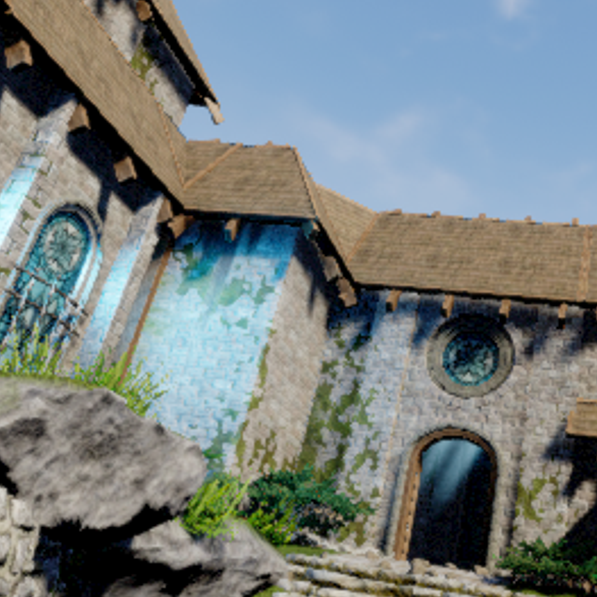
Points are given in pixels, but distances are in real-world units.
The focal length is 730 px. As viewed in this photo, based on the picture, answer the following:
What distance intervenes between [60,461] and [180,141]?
14.0m

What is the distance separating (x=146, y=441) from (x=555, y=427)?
10.6m

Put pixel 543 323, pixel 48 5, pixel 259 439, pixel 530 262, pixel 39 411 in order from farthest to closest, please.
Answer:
1. pixel 530 262
2. pixel 543 323
3. pixel 259 439
4. pixel 48 5
5. pixel 39 411

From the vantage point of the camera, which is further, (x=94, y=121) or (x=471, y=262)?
(x=471, y=262)

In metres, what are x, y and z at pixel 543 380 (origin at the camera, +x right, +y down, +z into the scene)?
(5.41, 1.79, 15.29)

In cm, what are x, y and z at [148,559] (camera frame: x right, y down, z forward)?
(-147, 273, 829)

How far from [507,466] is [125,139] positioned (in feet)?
32.7

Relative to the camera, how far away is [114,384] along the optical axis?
7305mm

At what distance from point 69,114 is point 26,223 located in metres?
2.01

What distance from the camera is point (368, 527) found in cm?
1529

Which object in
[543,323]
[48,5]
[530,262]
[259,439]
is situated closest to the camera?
[48,5]

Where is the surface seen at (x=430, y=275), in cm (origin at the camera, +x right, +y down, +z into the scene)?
(324, -57, 1724)

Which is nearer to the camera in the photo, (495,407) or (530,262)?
(495,407)

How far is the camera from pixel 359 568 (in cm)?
1155

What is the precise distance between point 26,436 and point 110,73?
11.3 metres

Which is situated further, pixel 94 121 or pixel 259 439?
pixel 259 439

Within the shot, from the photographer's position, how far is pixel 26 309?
527 inches

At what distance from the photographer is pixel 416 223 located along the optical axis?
19695 millimetres

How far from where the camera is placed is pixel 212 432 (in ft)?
46.8

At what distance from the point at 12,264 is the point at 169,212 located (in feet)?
12.6

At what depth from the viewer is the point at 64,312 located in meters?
14.2

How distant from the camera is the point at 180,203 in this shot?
16.0 meters

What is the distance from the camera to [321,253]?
54.6 feet
